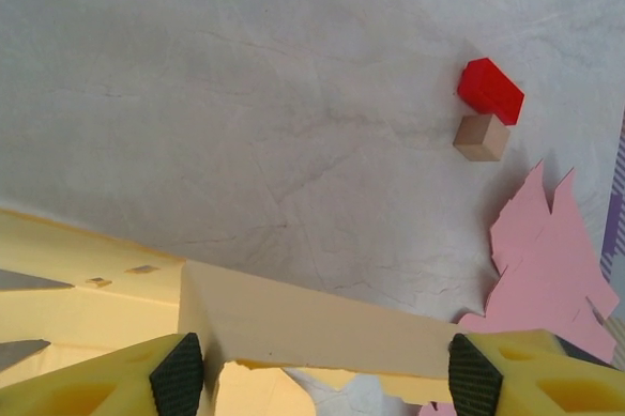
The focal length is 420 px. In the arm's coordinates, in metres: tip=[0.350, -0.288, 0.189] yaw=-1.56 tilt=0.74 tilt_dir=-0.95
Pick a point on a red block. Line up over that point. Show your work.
Red block: pixel (485, 88)
Going straight down, the gripper lands at: (139, 249)
Error right in the picture ≈ 0.267 m
Error up in the picture ≈ 0.109 m
Picture right, in the arm's axes = (cos(yaw), sin(yaw)) = (cos(-1.56), sin(-1.56)) = (0.011, -1.000)
Picture up, in the arm's axes = (-sin(yaw), cos(yaw)) = (1.000, 0.011)
Move = error right · picture right + error up · picture up = 0.267 · (0.011, -1.000) + 0.109 · (1.000, 0.011) = (0.112, -0.266) m
Goal = tip + move = (0.350, -0.288) + (0.112, -0.266) = (0.462, -0.554) m
Distance to move = √(0.112² + (-0.266)²) = 0.289 m
Lined up before moving (within 0.02 m)? 0.289 ≥ 0.02, so no
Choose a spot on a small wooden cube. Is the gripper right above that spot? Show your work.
Small wooden cube: pixel (483, 136)
Going straight down, the gripper lands at: (139, 249)
Error right in the picture ≈ 0.259 m
Error up in the picture ≈ 0.068 m
Picture right, in the arm's axes = (cos(yaw), sin(yaw)) = (cos(-1.56), sin(-1.56)) = (0.011, -1.000)
Picture up, in the arm's axes = (-sin(yaw), cos(yaw)) = (1.000, 0.011)
Move = error right · picture right + error up · picture up = 0.259 · (0.011, -1.000) + 0.068 · (1.000, 0.011) = (0.071, -0.258) m
Goal = tip + move = (0.350, -0.288) + (0.071, -0.258) = (0.421, -0.546) m
Distance to move = √(0.071² + (-0.258)²) = 0.268 m
Lined up (within 0.02 m)? 0.268 ≥ 0.02, so no
